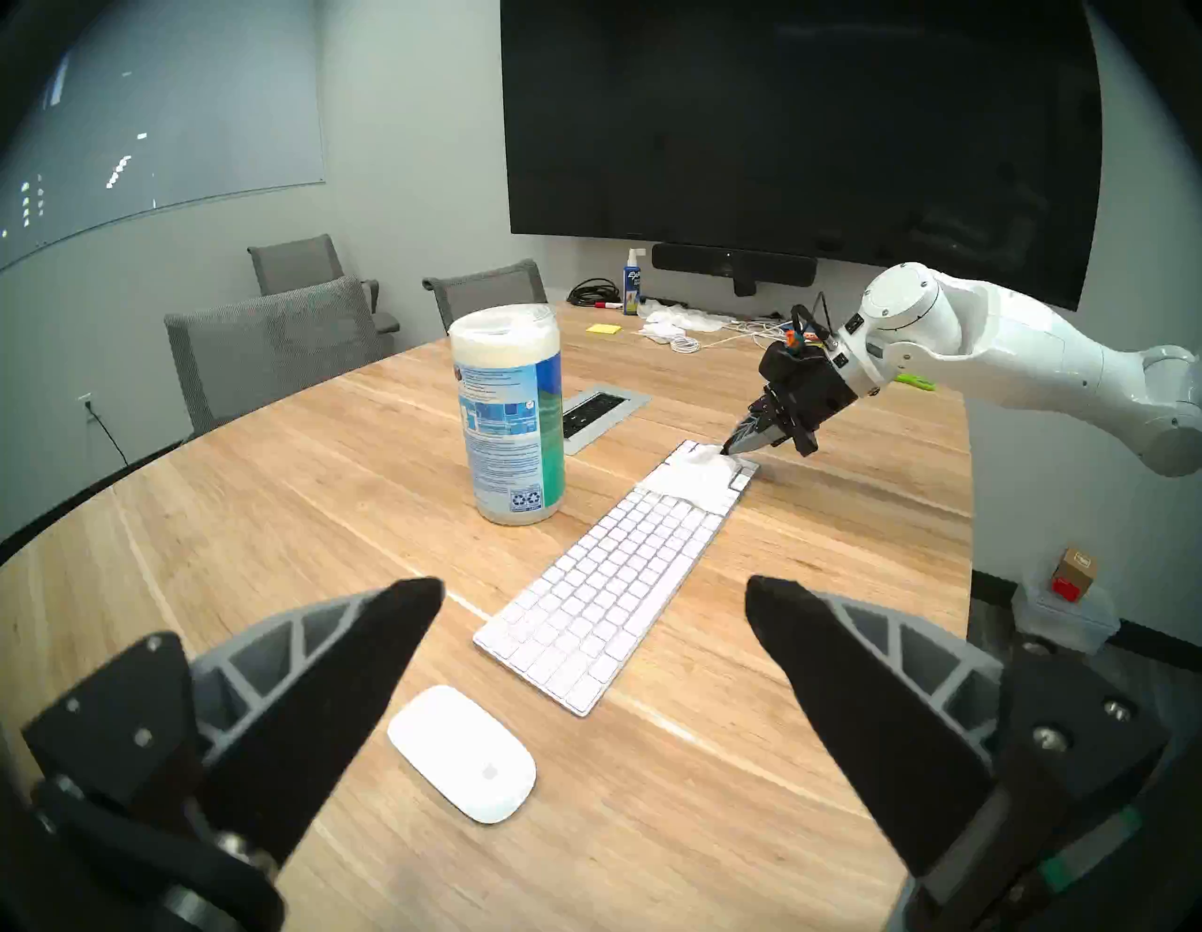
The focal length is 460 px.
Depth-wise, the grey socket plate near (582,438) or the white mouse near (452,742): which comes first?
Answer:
white mouse
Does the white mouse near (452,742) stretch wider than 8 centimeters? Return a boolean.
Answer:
false
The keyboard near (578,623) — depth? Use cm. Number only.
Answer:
38.3
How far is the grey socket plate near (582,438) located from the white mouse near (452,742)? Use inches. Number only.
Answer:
18.1
